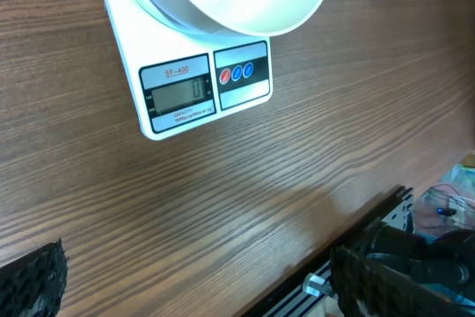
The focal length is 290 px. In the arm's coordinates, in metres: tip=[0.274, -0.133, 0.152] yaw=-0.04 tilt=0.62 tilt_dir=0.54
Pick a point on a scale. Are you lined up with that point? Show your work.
Scale: at (200, 74)
Where the gripper would land if lowered straight down: (101, 176)
Gap right in the image ~ 0.083 m
Gap up in the image ~ 0.087 m
Image right, in the arm's axes = (cos(yaw), sin(yaw)) = (cos(-0.04), sin(-0.04)) = (0.999, -0.040)
Image up, in the arm's axes = (-sin(yaw), cos(yaw)) = (0.040, 0.999)
Move = gap right * image right + gap up * image up = 0.083 * (0.999, -0.040) + 0.087 * (0.040, 0.999) = (0.086, 0.084) m
Target = tip + move = (0.274, -0.133) + (0.086, 0.084) = (0.360, -0.049) m
Distance to move = sqrt(0.086**2 + 0.084**2) = 0.120 m
Lined up (within 0.02 m)? 0.120 >= 0.02, so no
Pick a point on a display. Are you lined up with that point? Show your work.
Display: at (180, 93)
Where the gripper would land if lowered straight down: (101, 176)
Gap right in the image ~ 0.064 m
Gap up in the image ~ 0.070 m
Image right, in the arm's axes = (cos(yaw), sin(yaw)) = (cos(-0.04), sin(-0.04)) = (0.999, -0.040)
Image up, in the arm's axes = (-sin(yaw), cos(yaw)) = (0.040, 0.999)
Move = gap right * image right + gap up * image up = 0.064 * (0.999, -0.040) + 0.070 * (0.040, 0.999) = (0.067, 0.067) m
Target = tip + move = (0.274, -0.133) + (0.067, 0.067) = (0.341, -0.066) m
Distance to move = sqrt(0.067**2 + 0.067**2) = 0.095 m
Lined up (within 0.02 m)? 0.095 >= 0.02, so no
